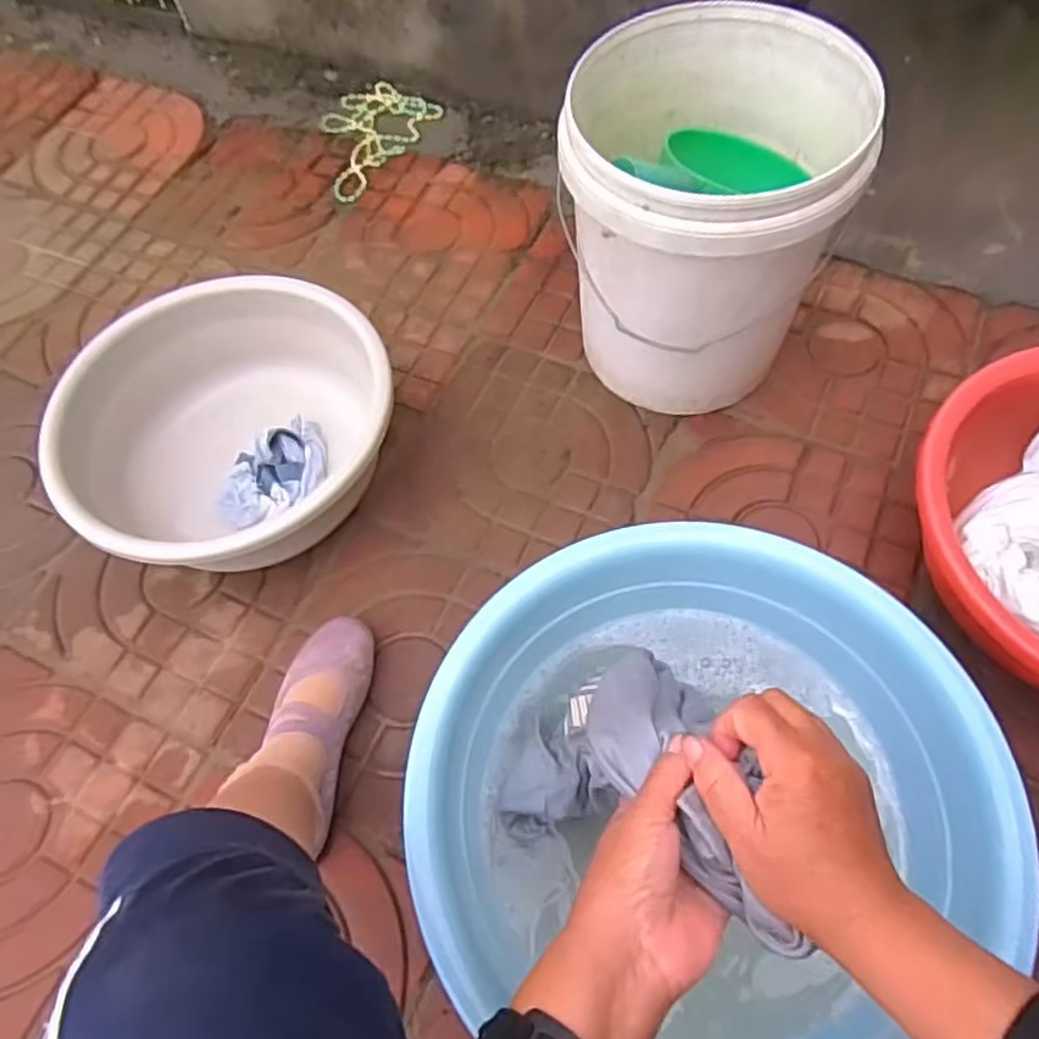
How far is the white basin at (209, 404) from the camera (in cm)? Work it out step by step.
Edges: (41, 421), (390, 421)
Physical span: about 39.0 cm
Span in the image = 390 - 41 = 349 px
Focal length: about 740 px
Distance from the camera = focal length * physical span / span in the image = 740 * 39.0 / 349 = 82.7 cm
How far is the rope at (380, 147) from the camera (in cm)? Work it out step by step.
Edges: (335, 199), (435, 102)
Physical span: about 21.1 cm
Span in the image = sqrt((435 - 335)^2 + (199 - 102)^2) = 139 px
Distance from the camera = focal length * physical span / span in the image = 740 * 21.1 / 139 = 112.3 cm
